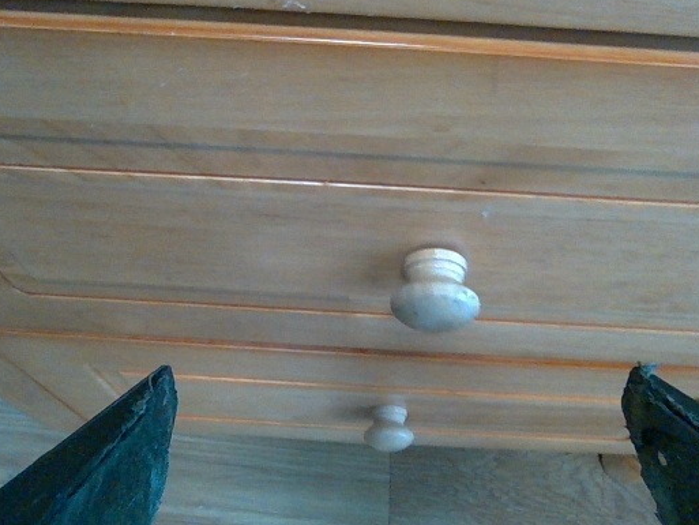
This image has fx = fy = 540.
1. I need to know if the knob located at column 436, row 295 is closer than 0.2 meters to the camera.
Yes
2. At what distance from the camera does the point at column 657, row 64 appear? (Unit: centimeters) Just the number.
10.0
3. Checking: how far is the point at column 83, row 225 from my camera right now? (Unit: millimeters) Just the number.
153
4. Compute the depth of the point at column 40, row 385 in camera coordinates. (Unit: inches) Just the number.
11.0
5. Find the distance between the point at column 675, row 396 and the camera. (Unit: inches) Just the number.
3.5
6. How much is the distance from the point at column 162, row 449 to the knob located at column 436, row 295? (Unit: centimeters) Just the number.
7.8
